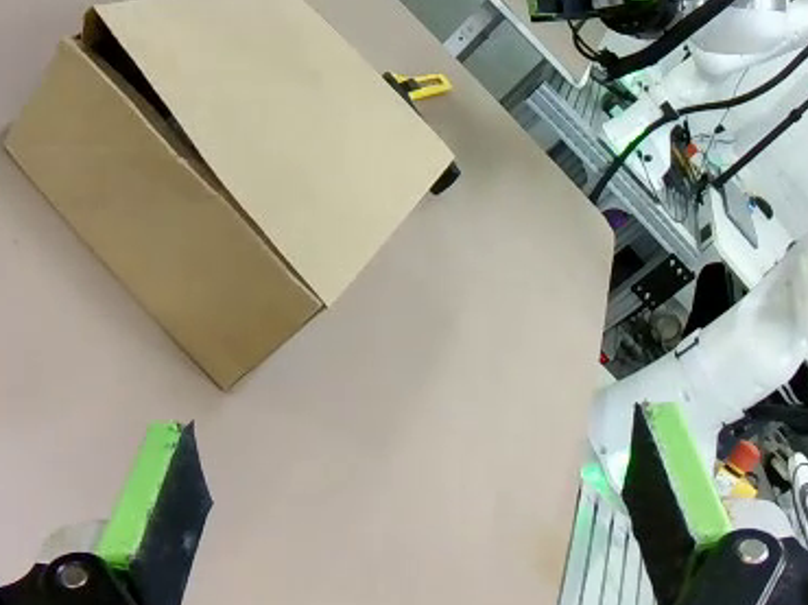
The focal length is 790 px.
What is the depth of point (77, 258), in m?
0.39
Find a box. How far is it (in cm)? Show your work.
Position in the image: (217, 143)
Opposite edges: (91, 12), (348, 282)
Size in the image = sqrt((348 - 91)**2 + (282 - 12)**2) = 373 px
True size ~ 19.1 cm
Distance from the camera = focal length * true size / size in the image = 790 * 19.1 / 373 = 40.5 cm
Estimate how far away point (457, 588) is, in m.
0.41
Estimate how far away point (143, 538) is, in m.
0.10
